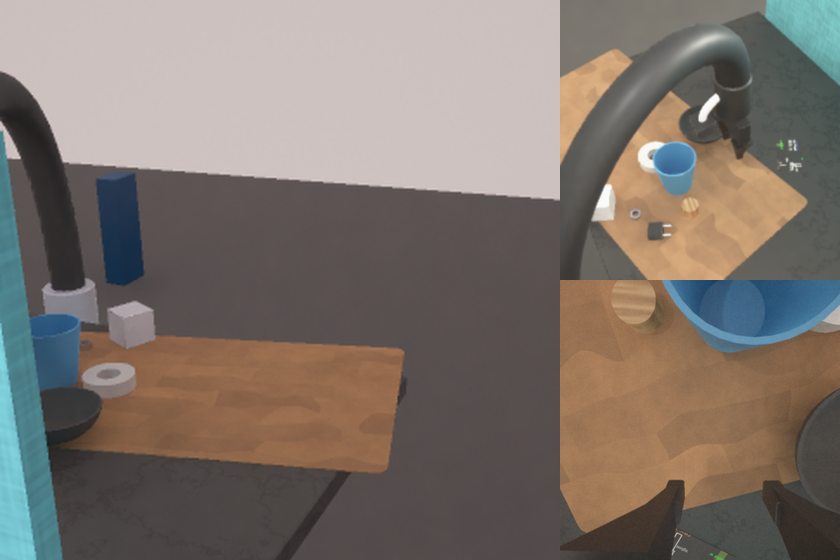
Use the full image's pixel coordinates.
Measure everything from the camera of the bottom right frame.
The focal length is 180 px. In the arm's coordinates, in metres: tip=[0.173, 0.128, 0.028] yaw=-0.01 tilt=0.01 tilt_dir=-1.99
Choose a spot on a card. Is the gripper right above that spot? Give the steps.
Card: at (696, 549)
Going straight down, the gripper lands at: (717, 452)
Offset right in the picture ≈ -0.022 m
Offset up in the picture ≈ -0.111 m
Picture right, in the arm's axes = (cos(yaw), sin(yaw)) = (cos(-0.01), sin(-0.01)) = (1.000, -0.010)
Picture up, in the arm's axes = (-sin(yaw), cos(yaw)) = (0.010, 1.000)
Move = offset right × picture right + offset up × picture up = -0.022 × (1.000, -0.010) + (-0.111) × (0.010, 1.000) = (-0.023, -0.111) m
Target = tip + move = (0.173, 0.128) + (-0.023, -0.111) = (0.150, 0.017) m
Length of the move = √((-0.023)² + (-0.111)²) = 0.113 m
Lined up (within 0.02 m)? 0.113 ≥ 0.02, so no
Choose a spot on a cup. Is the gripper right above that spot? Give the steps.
Cup: at (755, 309)
Going straight down, the gripper lands at: (717, 452)
Offset right in the picture ≈ 0.031 m
Offset up in the picture ≈ 0.124 m
Picture right, in the arm's axes = (cos(yaw), sin(yaw)) = (cos(-0.01), sin(-0.01)) = (1.000, -0.010)
Picture up, in the arm's axes = (-sin(yaw), cos(yaw)) = (0.010, 1.000)
Move = offset right × picture right + offset up × picture up = 0.031 × (1.000, -0.010) + 0.124 × (0.010, 1.000) = (0.032, 0.124) m
Target = tip + move = (0.173, 0.128) + (0.032, 0.124) = (0.205, 0.252) m
Length of the move = √(0.032² + 0.124²) = 0.128 m
Lined up (within 0.02 m)? 0.128 ≥ 0.02, so no
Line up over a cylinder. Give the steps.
Cylinder: at (637, 305)
Going straight down, the gripper lands at: (717, 452)
Offset right in the picture ≈ -0.059 m
Offset up in the picture ≈ 0.121 m
Picture right, in the arm's axes = (cos(yaw), sin(yaw)) = (cos(-0.01), sin(-0.01)) = (1.000, -0.010)
Picture up, in the arm's axes = (-sin(yaw), cos(yaw)) = (0.010, 1.000)
Move = offset right × picture right + offset up × picture up = -0.059 × (1.000, -0.010) + 0.121 × (0.010, 1.000) = (-0.058, 0.122) m
Target = tip + move = (0.173, 0.128) + (-0.058, 0.122) = (0.115, 0.250) m
Length of the move = √((-0.058)² + 0.122²) = 0.135 m
Lined up to begin with (within 0.02 m)? 0.135 ≥ 0.02, so no
